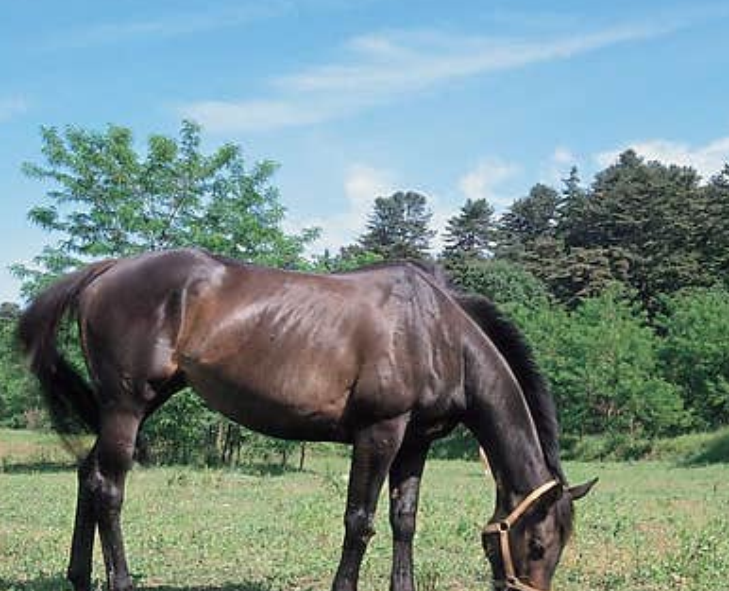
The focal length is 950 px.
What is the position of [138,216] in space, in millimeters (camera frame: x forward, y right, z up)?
(26840, -6211, 2096)

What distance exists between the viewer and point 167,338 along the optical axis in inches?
264

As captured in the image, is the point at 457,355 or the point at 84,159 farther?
the point at 84,159

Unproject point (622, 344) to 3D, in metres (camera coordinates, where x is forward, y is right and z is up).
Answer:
(37.18, 10.19, -2.00)

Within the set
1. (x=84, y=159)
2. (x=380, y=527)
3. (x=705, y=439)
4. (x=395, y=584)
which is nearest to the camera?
(x=395, y=584)

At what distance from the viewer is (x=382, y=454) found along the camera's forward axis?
21.0 ft

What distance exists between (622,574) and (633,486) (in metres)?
12.4

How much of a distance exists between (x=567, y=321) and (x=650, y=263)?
15398 millimetres

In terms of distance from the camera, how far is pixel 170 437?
85.9 ft

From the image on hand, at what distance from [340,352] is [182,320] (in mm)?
1149

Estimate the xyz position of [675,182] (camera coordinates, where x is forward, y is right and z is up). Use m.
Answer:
(59.43, 19.24, 6.83)

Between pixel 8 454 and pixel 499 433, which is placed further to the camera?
pixel 8 454

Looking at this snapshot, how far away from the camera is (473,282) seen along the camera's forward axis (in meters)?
54.7

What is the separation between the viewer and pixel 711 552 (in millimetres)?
8362

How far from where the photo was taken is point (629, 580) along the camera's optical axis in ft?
24.9

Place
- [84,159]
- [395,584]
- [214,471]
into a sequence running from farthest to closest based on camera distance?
[84,159], [214,471], [395,584]

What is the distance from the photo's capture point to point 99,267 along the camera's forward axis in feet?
23.8

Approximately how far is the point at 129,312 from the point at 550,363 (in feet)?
109

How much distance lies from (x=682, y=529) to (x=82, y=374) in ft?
21.9

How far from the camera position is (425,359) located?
653 centimetres

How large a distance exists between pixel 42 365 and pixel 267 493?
9.36m

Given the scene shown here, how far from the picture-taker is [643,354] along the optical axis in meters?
36.7

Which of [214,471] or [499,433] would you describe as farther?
[214,471]
